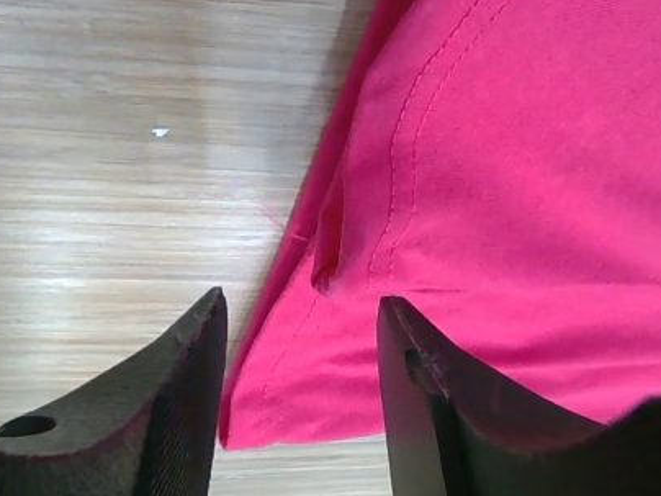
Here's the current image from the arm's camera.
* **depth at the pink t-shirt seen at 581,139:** 0.175 m
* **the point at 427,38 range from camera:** 0.140 m
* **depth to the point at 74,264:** 0.188 m
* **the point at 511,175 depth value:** 0.181 m
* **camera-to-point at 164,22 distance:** 0.137 m
